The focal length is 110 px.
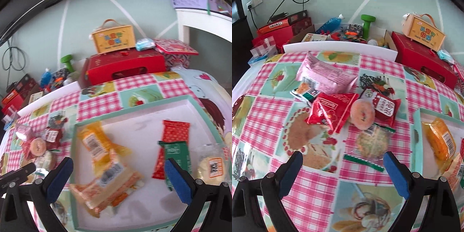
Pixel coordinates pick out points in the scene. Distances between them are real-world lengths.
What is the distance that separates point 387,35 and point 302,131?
0.571m

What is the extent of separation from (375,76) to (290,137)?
9.10 inches

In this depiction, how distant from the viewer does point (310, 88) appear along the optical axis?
0.197 meters

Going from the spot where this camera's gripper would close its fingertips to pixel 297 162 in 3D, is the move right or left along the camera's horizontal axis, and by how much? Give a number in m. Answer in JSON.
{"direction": "left", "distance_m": 0.041}

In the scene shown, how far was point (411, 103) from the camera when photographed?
229mm

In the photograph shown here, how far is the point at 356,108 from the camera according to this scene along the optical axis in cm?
16.4

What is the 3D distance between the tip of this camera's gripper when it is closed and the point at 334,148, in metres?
0.049

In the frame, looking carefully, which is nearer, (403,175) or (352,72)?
(403,175)

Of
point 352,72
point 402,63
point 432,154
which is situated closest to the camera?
point 432,154

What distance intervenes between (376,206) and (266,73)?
415 mm

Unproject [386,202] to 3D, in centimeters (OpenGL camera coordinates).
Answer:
(6.5, -14.0, -13.1)

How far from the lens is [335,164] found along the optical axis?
160 mm

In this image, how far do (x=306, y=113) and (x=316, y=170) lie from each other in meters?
0.110

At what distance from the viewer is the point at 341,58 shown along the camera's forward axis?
0.884 ft

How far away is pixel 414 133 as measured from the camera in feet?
0.640

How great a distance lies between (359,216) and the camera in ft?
0.389

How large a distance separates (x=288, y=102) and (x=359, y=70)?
183 millimetres

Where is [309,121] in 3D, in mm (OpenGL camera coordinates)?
(-69, -10, -186)

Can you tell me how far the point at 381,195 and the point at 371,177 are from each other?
0.124 ft

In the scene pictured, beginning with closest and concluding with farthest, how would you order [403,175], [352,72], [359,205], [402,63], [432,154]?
[403,175] < [359,205] < [432,154] < [352,72] < [402,63]

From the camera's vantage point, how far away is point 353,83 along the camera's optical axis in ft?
0.564

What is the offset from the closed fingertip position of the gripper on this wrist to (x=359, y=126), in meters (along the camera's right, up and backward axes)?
(0.025, 0.027, -0.035)

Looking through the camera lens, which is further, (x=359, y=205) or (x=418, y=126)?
(x=418, y=126)

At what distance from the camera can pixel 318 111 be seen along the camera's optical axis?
17.3cm

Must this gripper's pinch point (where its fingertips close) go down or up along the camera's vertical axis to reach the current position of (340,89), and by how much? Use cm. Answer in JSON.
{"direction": "up", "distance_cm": 8.6}

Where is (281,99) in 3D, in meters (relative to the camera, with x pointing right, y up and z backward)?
(-0.150, 0.039, -0.215)

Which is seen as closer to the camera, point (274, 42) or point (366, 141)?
point (366, 141)
